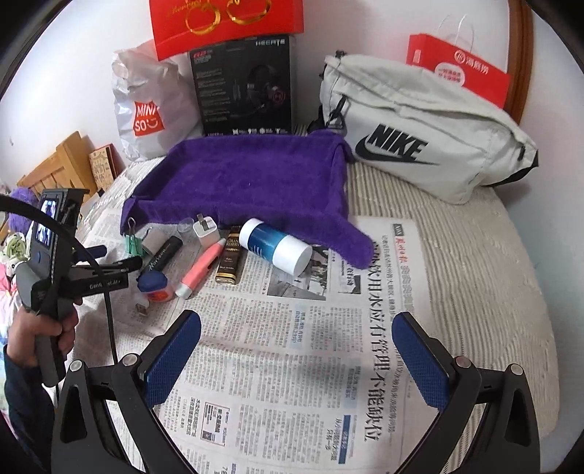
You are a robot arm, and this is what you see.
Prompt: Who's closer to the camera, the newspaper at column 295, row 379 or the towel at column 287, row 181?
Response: the newspaper

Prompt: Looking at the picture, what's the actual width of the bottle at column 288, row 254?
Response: roughly 32 millimetres

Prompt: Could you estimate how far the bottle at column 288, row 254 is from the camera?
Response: roughly 216 millimetres

